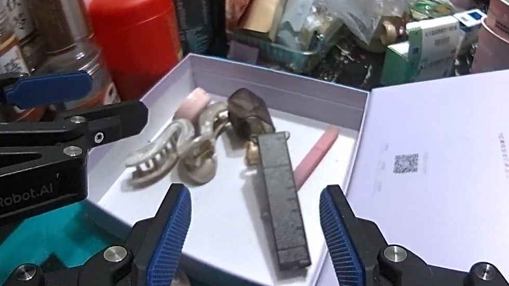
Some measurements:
Question: Suppose one were moved onto the camera's line of sight to the other, both keeping their distances. Which of the smoky brown perfume bottle at [249, 108] or the box lid would be blocked?
Answer: the smoky brown perfume bottle

Question: Which way should the red canister slide to reach the farther side edge of the photo, left or right?
Answer: right

Question: Along the image's horizontal, which way should someone push the box lid to move it toward the red canister, right or left?
Answer: left

Question: If the smoky brown perfume bottle at [249, 108] is dragged toward the box lid, which side of the smoky brown perfume bottle at [249, 108] leads, left or right?
Answer: right

Question: Would the centre of the photo get closer to the open lilac box at [345, 93] if the open lilac box at [345, 93] were nudged slightly rightward?
Answer: no

